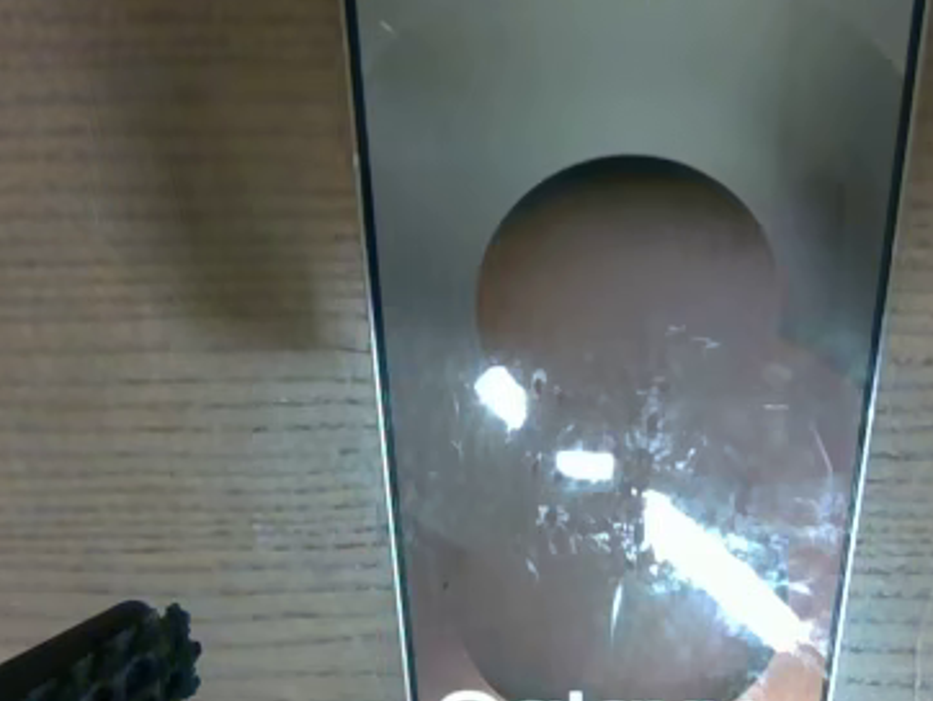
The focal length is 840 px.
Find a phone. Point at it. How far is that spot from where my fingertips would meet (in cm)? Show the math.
Where the fingertips would meet: pixel (580, 655), depth ≈ 9.5 cm
Phone: pixel (637, 88), depth ≈ 11.3 cm
Ahead = object depth − fingertip depth = 11.3 − 9.5 = 1.8 cm
Right of the fingertips ≈ 0.8 cm
Down from the fingertips ≈ -7.0 cm
Distance = √(ahead² + right² + down²) = √(1.8² + 0.8² + (-7.0)²) = 7.3 cm
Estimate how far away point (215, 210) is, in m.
0.125
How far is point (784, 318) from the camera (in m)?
0.125
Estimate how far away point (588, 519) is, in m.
0.139
